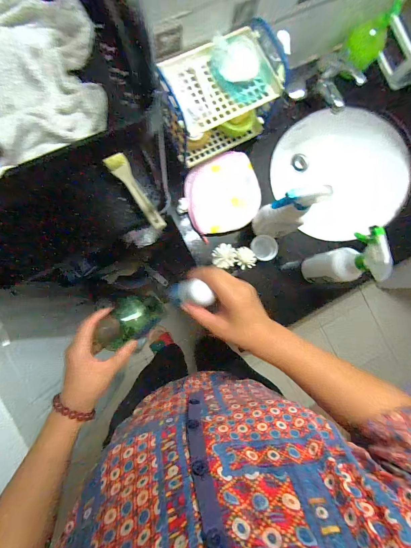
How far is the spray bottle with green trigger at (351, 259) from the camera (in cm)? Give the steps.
Opposite edges: (304, 278), (389, 244)
True size ≈ 19.2 cm
Size in pixels = sqrt((389 - 304)^2 + (278 - 244)^2) = 92 px
Focal length ≈ 260 px
Depth = focal length * true size / size in pixels = 260 * 19.2 / 92 = 54.3 cm
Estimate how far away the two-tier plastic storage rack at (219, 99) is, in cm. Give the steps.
Opposite edges: (164, 121), (288, 64)
True size ≈ 28.7 cm
Size in pixels = sqrt((288 - 164)^2 + (121 - 64)^2) = 136 px
Depth = focal length * true size / size in pixels = 260 * 28.7 / 136 = 54.9 cm
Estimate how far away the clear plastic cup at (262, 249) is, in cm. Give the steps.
Opposite edges: (250, 248), (278, 248)
True size ≈ 6.7 cm
Size in pixels = 278 - 250 = 28 px
Depth = focal length * true size / size in pixels = 260 * 6.7 / 28 = 62.2 cm
